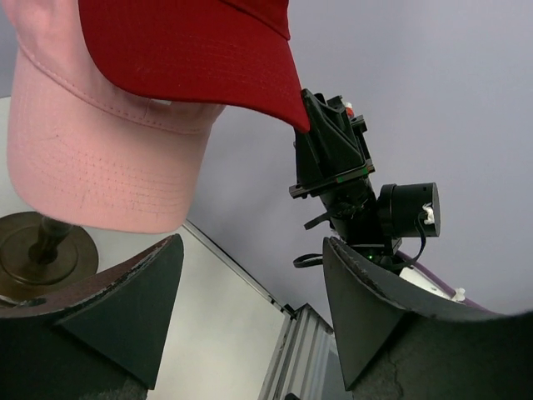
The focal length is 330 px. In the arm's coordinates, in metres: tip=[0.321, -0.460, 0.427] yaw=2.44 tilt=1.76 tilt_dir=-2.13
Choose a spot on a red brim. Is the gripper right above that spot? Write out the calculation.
Red brim: at (191, 50)
Spot straight below the gripper: below the image
Error right in the image ≈ -0.068 m
Error up in the image ≈ 0.104 m
Image right, in the arm's axes = (cos(yaw), sin(yaw)) = (cos(2.44), sin(2.44)) = (-0.764, 0.645)
Image up, in the arm's axes = (-sin(yaw), cos(yaw)) = (-0.645, -0.764)
Move = error right × image right + error up × image up = -0.068 × (-0.764, 0.645) + 0.104 × (-0.645, -0.764) = (-0.015, -0.123) m
Target = tip + move = (0.321, -0.460) + (-0.015, -0.123) = (0.306, -0.583) m
Distance to move = √((-0.015)² + (-0.123)²) = 0.124 m
Lined up (within 0.02 m)? 0.124 ≥ 0.02, so no
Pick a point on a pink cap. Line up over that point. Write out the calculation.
Pink cap: at (100, 158)
Spot straight below the gripper: below the image
Error right in the image ≈ -0.082 m
Error up in the image ≈ 0.076 m
Image right, in the arm's axes = (cos(yaw), sin(yaw)) = (cos(2.44), sin(2.44)) = (-0.764, 0.645)
Image up, in the arm's axes = (-sin(yaw), cos(yaw)) = (-0.645, -0.764)
Move = error right × image right + error up × image up = -0.082 × (-0.764, 0.645) + 0.076 × (-0.645, -0.764) = (0.014, -0.111) m
Target = tip + move = (0.321, -0.460) + (0.014, -0.111) = (0.335, -0.571) m
Distance to move = √(0.014² + (-0.111)²) = 0.112 m
Lined up already (within 0.02 m)? 0.112 ≥ 0.02, so no
